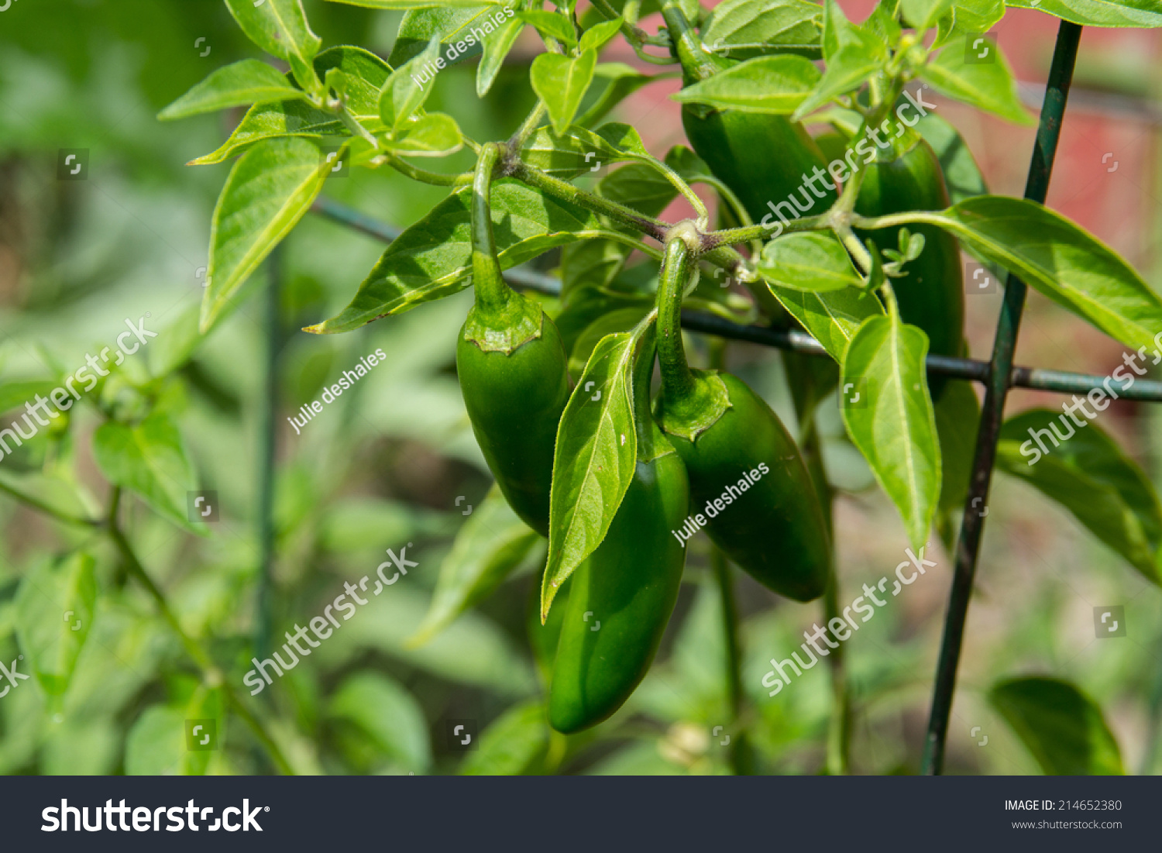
the green metal stake at [998, 404] depth value	366mm
the pointed green leaf at [451, 251] maximum length	66mm
lens-to-ripening pepper at [622, 581] distance	340mm
the ripening pepper at [622, 581] measured length	90mm
distance between the green metal stake at [998, 404] and the pointed green leaf at [451, 251]	138mm
